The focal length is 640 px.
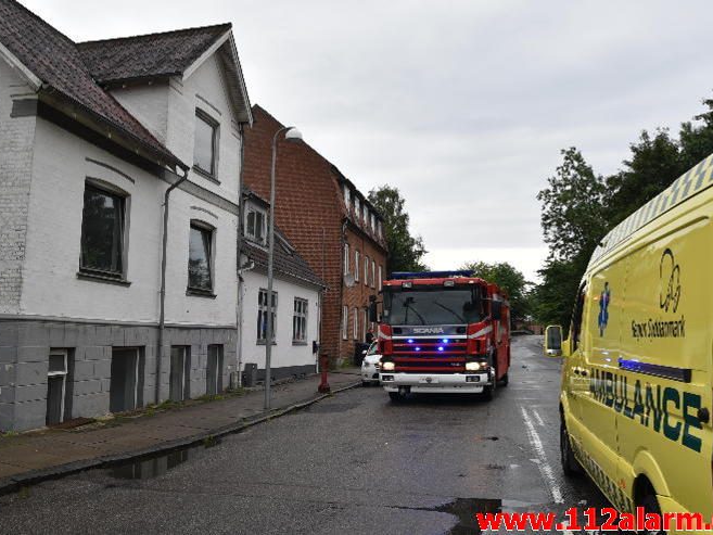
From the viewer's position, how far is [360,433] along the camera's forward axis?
35.0 feet

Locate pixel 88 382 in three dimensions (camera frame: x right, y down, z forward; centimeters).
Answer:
(-486, 209, 1153)

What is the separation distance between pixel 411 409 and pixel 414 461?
18.3 feet

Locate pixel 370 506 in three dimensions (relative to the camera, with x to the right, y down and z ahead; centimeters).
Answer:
(14, 231, 618)

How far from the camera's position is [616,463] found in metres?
4.57

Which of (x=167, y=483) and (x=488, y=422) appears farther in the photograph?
(x=488, y=422)

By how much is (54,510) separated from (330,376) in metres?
18.8

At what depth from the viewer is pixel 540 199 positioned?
49650 mm

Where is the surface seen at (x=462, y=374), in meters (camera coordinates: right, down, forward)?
(2.32, 2.34, 13.94)

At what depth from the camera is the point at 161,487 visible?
693cm

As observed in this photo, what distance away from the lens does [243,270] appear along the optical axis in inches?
724

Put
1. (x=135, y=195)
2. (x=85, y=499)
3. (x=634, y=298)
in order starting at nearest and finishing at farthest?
(x=634, y=298) < (x=85, y=499) < (x=135, y=195)

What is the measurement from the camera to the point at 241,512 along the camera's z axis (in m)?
5.93

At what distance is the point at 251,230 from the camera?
72.5 feet

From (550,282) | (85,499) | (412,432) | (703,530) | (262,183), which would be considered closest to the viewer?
(703,530)

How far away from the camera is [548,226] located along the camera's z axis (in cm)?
4919

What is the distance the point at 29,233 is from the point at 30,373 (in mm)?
2229

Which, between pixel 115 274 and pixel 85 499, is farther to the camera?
pixel 115 274

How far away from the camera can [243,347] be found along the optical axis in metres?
19.0

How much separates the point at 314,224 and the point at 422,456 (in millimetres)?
23632

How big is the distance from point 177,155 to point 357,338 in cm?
2178

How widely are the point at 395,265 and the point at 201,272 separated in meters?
35.2

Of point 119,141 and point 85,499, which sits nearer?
point 85,499
